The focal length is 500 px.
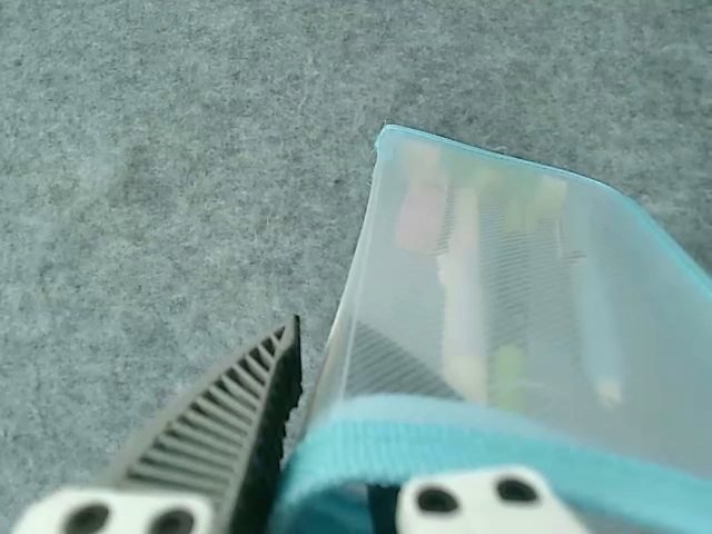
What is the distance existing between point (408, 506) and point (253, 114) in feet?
0.68

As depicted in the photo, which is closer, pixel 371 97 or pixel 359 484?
pixel 359 484

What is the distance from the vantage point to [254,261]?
229 millimetres

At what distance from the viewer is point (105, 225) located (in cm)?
23.0

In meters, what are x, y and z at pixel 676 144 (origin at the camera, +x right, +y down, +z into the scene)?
(0.158, -0.057, 0.243)

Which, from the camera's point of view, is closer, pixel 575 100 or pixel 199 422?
pixel 199 422

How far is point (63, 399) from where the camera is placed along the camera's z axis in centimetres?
22.4

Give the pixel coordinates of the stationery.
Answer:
(462, 289)

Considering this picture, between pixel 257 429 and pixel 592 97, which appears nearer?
pixel 257 429

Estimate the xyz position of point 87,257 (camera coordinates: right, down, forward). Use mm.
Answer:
(-116, -3, 228)

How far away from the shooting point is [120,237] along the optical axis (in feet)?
0.75

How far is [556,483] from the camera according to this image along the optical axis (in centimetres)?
8.2

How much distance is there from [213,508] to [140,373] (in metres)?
0.17

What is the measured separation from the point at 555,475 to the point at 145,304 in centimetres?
18.9

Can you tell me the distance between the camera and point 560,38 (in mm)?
253

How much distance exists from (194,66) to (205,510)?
22.5cm

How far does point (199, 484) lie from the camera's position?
7.8cm

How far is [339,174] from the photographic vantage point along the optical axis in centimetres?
23.8
